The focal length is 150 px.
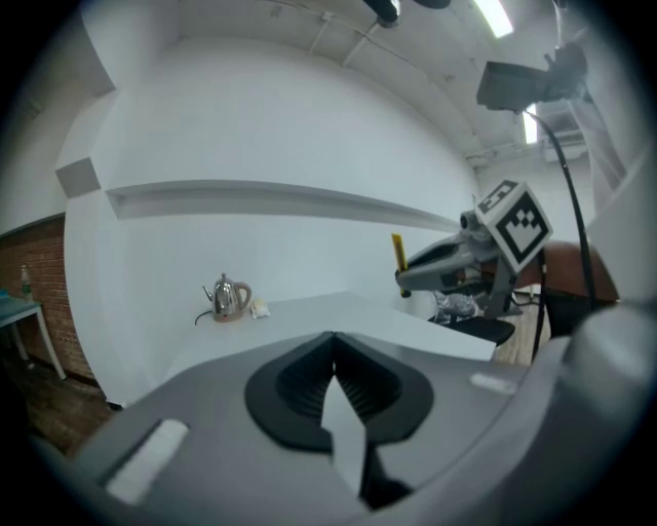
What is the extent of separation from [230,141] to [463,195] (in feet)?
9.559

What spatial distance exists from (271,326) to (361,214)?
93.5 cm

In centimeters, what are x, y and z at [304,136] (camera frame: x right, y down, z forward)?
(-14.0, -73.0, 75.0)

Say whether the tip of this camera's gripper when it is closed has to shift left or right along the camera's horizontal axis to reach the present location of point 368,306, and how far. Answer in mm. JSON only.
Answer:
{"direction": "right", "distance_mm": 203}

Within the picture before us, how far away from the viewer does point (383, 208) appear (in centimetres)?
119.6

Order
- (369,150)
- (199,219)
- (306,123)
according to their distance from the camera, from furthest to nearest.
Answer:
(369,150), (306,123), (199,219)

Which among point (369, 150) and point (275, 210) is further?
point (369, 150)

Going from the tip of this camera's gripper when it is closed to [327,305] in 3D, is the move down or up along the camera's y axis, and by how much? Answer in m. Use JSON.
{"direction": "down", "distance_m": 0.188}

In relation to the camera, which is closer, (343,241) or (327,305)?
(327,305)

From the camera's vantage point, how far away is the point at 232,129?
57.5cm

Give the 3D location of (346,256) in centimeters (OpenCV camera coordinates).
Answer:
(12.4, -4.0, 107.2)

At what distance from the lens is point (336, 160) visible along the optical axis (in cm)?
84.8

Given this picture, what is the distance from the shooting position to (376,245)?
1184mm

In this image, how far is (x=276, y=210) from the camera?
2.782 feet

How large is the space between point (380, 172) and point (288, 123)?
69.1 centimetres

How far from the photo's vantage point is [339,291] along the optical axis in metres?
1.068

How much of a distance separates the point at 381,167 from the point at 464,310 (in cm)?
132.3

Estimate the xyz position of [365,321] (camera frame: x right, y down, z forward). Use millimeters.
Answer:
(162, 256, 640)

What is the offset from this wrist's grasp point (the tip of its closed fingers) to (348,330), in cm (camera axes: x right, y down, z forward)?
(6.9, 21.2, 46.1)

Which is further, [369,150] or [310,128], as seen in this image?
[369,150]

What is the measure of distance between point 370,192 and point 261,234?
74.1cm

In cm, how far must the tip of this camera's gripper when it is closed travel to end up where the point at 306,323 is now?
58.2

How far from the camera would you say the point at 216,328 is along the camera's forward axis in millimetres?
542

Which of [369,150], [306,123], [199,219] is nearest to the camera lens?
[199,219]

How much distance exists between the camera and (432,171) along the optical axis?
4.529ft

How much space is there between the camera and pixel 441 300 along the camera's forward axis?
1059 millimetres

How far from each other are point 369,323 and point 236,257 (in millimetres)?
743
